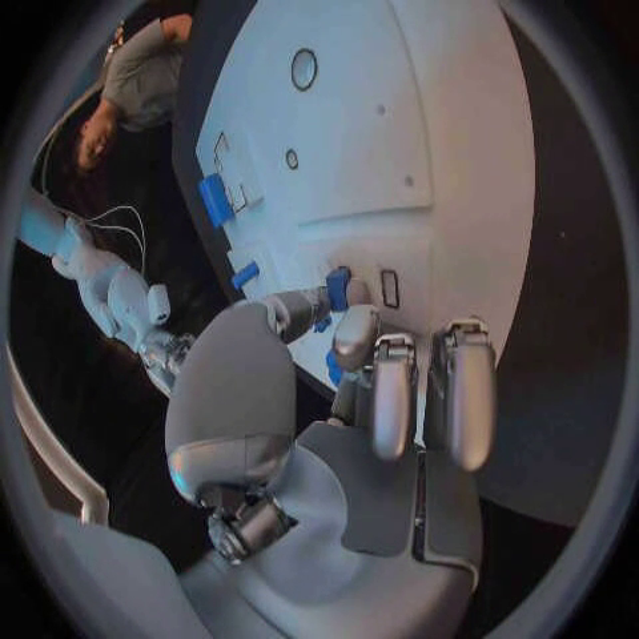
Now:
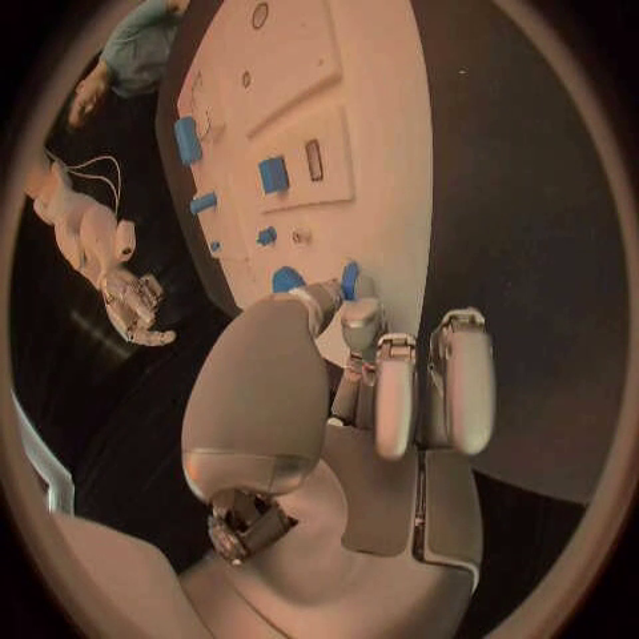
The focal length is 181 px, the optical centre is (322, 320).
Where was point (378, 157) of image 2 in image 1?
[460, 304]
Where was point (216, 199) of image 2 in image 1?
[258, 269]
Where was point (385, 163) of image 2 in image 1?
[465, 311]
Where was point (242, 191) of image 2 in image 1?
[292, 274]
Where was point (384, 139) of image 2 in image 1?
[469, 289]
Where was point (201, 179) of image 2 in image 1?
[235, 239]
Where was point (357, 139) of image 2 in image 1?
[441, 280]
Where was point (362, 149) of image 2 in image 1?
[445, 292]
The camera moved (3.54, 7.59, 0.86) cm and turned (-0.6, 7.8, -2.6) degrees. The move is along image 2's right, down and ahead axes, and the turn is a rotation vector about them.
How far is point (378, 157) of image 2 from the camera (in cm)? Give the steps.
Same point in image 1: (460, 304)
Lens distortion: too large to triangulate
Depth ≈ 9.2 cm
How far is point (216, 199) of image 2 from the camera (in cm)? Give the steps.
Same point in image 1: (258, 269)
Lens distortion: too large to triangulate
Depth ≈ 20.7 cm
